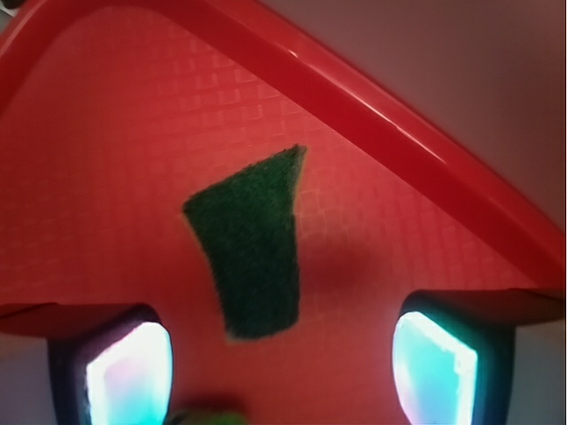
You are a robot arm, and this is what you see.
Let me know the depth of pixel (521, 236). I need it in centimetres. 11.5 centimetres from the camera.
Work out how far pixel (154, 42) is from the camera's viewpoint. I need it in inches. Somewhere near 4.7 inches.
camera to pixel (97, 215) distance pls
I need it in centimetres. 11.7 centimetres from the camera.
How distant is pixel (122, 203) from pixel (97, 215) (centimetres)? I get 1.1 centimetres.
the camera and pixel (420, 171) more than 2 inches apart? Yes
